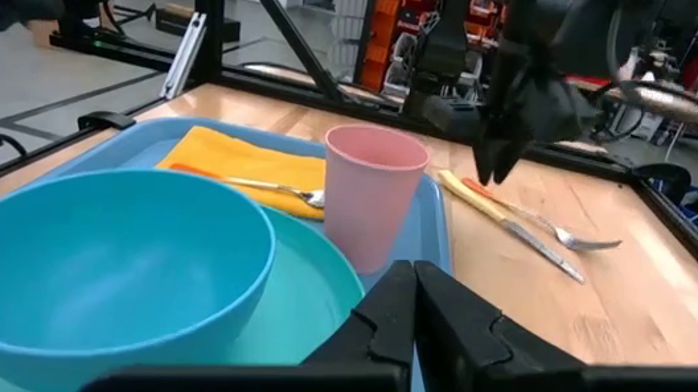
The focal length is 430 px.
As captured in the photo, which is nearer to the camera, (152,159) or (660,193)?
(152,159)

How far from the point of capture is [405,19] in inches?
93.14

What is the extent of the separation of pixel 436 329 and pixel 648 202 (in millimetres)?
688

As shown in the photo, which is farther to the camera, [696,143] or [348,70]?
[696,143]

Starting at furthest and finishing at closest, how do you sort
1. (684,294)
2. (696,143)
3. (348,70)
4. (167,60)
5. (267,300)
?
(696,143) > (348,70) > (167,60) > (684,294) > (267,300)

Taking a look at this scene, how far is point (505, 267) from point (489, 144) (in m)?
0.123

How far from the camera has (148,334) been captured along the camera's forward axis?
0.835 ft

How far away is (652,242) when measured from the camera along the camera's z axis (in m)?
0.507

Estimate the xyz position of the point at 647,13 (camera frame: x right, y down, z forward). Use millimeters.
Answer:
(217, -133, 302)

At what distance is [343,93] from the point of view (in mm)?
708

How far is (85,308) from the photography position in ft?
0.835

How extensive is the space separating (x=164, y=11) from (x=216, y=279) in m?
3.887

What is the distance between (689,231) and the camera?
0.519m

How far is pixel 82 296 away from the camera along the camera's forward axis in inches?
10.16

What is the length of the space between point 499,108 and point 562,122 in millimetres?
61

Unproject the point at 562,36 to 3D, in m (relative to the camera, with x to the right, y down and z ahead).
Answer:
(0.151, -0.113, 0.297)

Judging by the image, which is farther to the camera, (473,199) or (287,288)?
(473,199)

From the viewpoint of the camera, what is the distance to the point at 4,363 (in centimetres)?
16.4

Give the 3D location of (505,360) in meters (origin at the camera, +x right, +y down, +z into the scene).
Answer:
(0.021, 0.022, 0.056)

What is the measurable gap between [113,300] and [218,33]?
53.7cm

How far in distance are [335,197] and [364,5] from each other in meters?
2.394

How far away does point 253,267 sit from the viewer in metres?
0.258

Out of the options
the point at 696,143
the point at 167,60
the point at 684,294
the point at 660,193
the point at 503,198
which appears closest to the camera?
the point at 684,294
